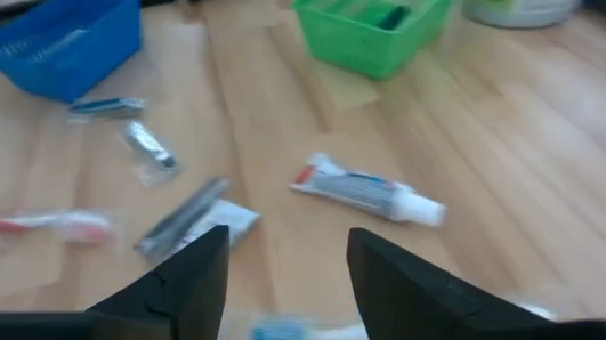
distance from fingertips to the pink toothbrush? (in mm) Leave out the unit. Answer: 267
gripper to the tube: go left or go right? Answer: right
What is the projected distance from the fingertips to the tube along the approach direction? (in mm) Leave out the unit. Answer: 129
